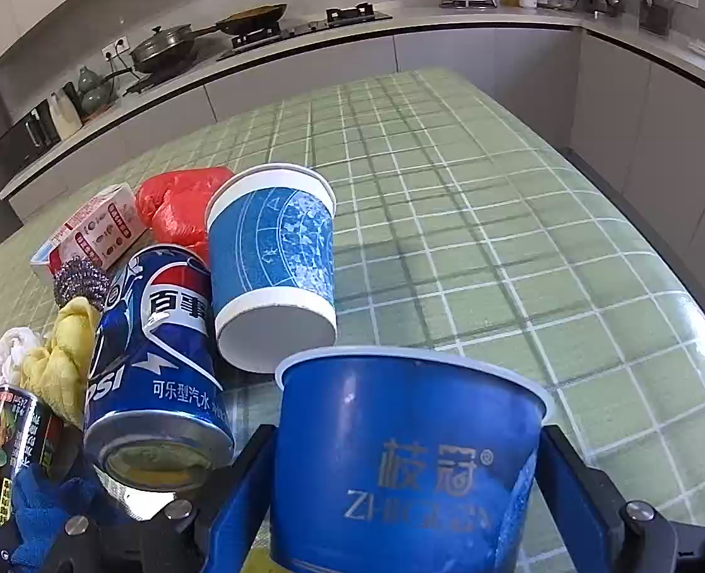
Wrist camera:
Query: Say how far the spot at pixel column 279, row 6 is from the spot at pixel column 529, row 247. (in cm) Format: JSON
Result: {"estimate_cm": 173.2}
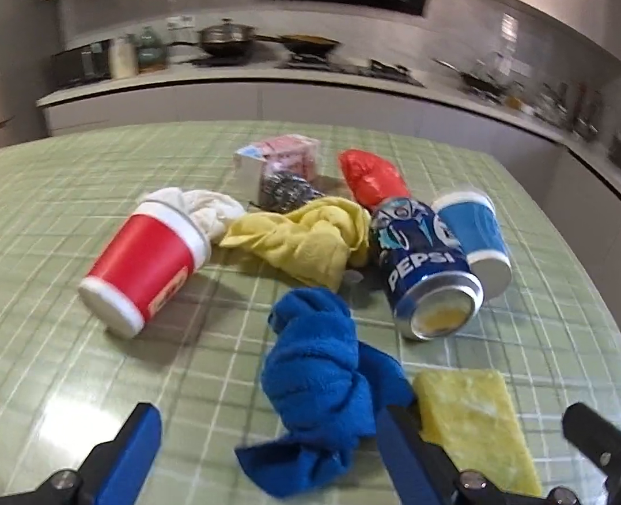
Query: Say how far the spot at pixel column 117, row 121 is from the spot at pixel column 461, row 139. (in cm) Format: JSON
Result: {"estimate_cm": 176.0}
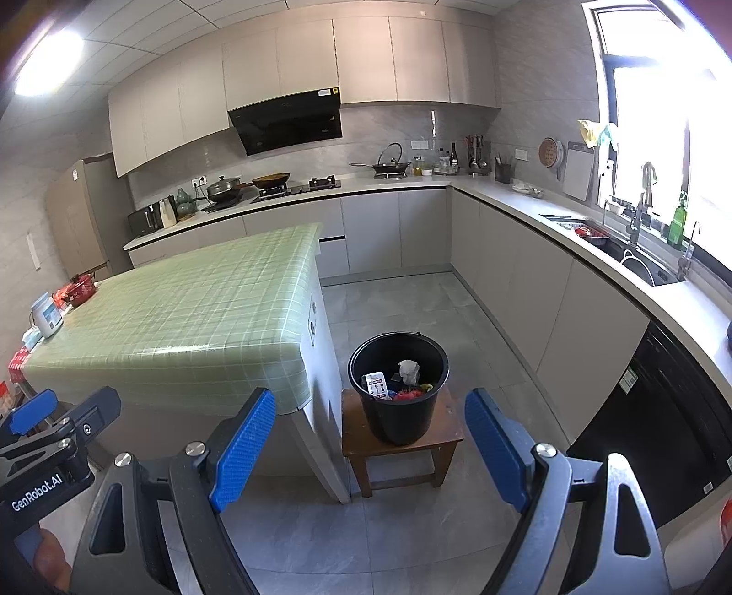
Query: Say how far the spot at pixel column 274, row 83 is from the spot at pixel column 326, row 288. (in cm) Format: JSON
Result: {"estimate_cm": 175.5}
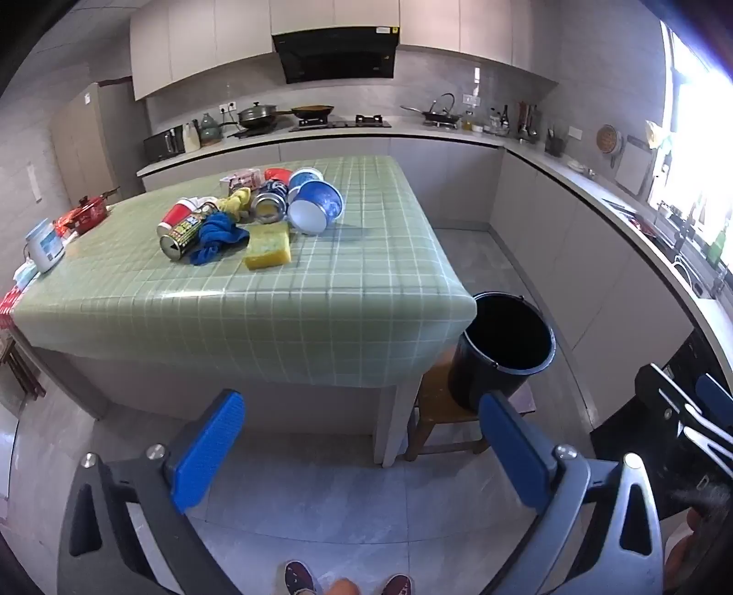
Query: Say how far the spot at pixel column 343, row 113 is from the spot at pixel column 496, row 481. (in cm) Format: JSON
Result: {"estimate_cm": 259.3}
